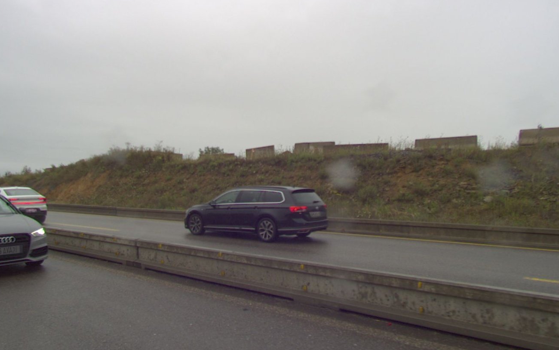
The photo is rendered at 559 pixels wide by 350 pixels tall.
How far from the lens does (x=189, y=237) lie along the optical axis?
1240 centimetres

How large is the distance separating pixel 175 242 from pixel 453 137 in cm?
1840

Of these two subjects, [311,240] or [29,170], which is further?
[29,170]

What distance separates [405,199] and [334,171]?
186 inches

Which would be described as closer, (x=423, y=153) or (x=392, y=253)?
(x=392, y=253)

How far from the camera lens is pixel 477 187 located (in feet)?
61.0

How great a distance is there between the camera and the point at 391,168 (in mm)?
21048

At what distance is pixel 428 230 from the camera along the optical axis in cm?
1203

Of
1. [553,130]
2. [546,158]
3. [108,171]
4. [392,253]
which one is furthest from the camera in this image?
[108,171]

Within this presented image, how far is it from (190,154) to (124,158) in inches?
245

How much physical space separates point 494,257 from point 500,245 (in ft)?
7.11

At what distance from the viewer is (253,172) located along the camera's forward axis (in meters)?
26.1

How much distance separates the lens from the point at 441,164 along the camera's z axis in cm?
2020

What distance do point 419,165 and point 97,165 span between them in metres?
28.3

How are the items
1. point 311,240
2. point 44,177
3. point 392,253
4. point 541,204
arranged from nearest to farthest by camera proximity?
point 392,253 < point 311,240 < point 541,204 < point 44,177

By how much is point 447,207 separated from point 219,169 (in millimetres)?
15096

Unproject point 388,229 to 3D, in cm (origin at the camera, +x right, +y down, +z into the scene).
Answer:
(318, 154, 1269)

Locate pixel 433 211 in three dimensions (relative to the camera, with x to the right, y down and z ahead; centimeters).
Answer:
(621, 144, 1767)

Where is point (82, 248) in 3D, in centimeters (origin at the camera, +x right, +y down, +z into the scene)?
(-422, 152, 896)

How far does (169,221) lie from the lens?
60.2 ft

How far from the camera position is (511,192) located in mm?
17861

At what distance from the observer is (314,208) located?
33.9ft

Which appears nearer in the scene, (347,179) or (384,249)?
(384,249)
